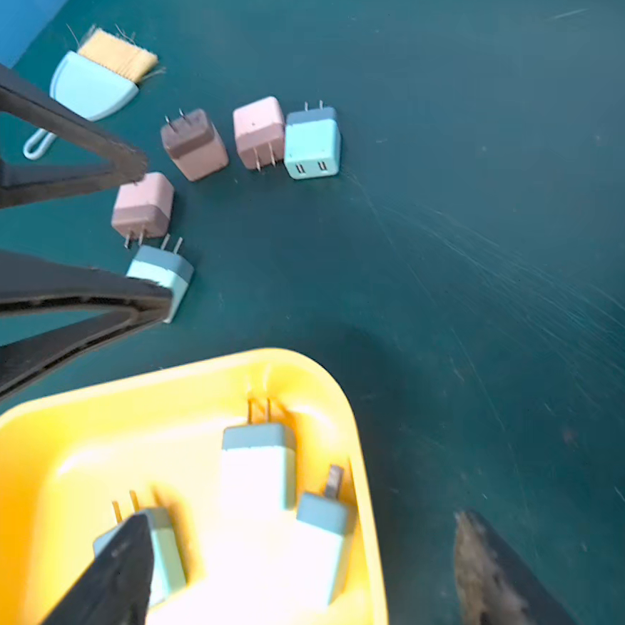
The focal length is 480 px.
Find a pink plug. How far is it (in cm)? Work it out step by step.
Position in the image: (143, 206)
Edges: (112, 224), (173, 195)
Size in pixels = sqrt((173 - 112)^2 + (224 - 195)^2) = 68 px
Physical size: about 5.5 cm
Distance = focal length * physical size / size in pixels = 480 * 5.5 / 68 = 38.8 cm
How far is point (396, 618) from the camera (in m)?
0.257
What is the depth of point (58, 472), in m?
0.338
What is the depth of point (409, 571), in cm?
26.4
